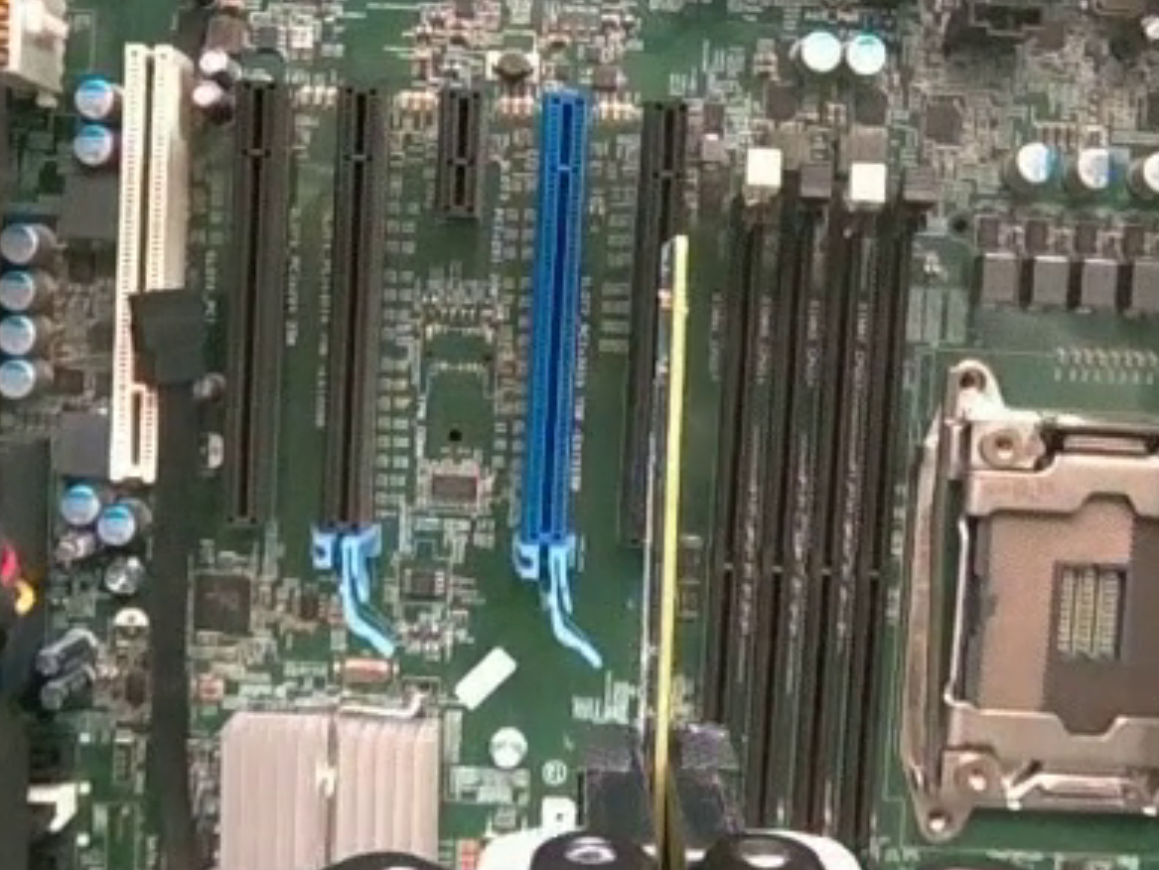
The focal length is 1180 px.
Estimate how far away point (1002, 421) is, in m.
0.24
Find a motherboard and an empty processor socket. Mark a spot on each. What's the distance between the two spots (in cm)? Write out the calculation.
Motherboard: at (436, 394), depth ≈ 24.6 cm
Empty processor socket: at (1088, 618), depth ≈ 24.8 cm
Difference in the image plane ≈ 14.6 cm
Depth difference = 24.8 - 24.6 = 0.2 cm
Distance = √(difference in the image plane² + depth difference²) = √(14.6² + 0.2²) = 14.6 cm
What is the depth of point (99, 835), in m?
0.25
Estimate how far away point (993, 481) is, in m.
0.24
